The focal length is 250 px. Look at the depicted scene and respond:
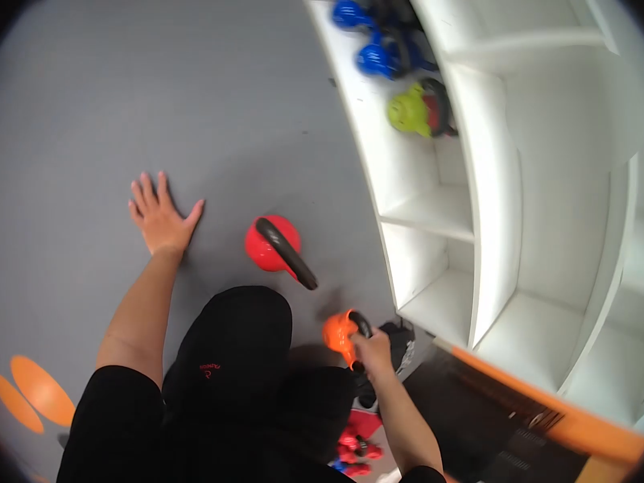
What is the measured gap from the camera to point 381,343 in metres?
0.461

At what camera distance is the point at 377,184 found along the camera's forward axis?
0.653m

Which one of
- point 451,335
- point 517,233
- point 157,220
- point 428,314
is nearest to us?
point 157,220

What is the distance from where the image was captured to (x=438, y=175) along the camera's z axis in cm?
79.2

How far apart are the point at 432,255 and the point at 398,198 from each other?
0.274 metres

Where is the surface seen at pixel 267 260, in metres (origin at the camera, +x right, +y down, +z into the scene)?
(-0.105, 0.036, 0.468)

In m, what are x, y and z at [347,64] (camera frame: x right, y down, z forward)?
(0.066, -0.470, 0.531)

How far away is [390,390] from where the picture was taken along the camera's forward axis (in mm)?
384

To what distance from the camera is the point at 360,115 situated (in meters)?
0.581

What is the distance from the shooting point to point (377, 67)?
0.516 meters

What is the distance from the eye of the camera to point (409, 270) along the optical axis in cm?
77.5

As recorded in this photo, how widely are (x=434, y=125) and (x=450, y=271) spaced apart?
2.066ft

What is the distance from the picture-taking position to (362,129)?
1.948ft

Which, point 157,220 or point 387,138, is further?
point 387,138

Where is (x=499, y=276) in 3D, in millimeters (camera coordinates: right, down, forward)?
(456, 88, 511)

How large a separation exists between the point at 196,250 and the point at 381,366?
44.2cm

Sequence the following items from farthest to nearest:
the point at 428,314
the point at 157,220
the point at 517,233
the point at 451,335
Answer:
the point at 428,314
the point at 451,335
the point at 517,233
the point at 157,220

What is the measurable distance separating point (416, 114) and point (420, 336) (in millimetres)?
946

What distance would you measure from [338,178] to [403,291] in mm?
447

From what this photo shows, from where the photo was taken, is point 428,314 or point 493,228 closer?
point 493,228

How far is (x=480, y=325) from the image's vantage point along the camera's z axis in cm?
51.0

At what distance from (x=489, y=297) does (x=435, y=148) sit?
1.711 feet

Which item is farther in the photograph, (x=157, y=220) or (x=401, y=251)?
(x=401, y=251)
